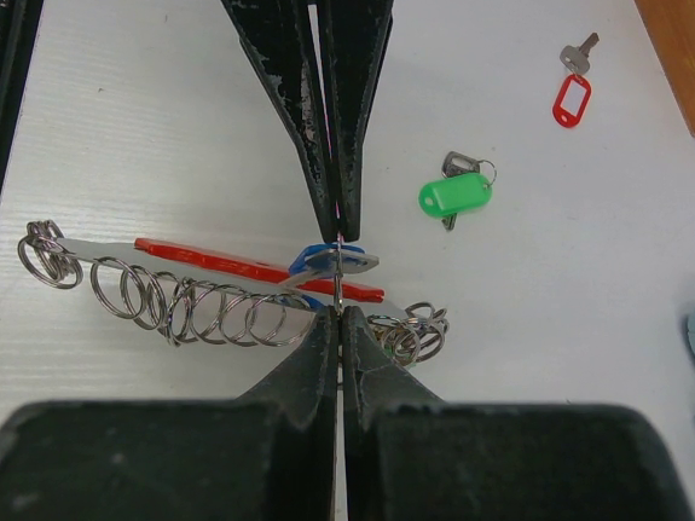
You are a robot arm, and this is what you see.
* **measured depth of the spot at pixel (126, 125):** 23.7 cm
* **camera depth of the spot at pixel (44, 214):** 21.5 cm
* **the spot at pixel (146, 46) camera distance:** 25.2 cm
* **the spot at pixel (592, 306) depth from viewpoint:** 29.8 cm
* **lens-to-spot at pixel (388, 181) distance:** 27.6 cm
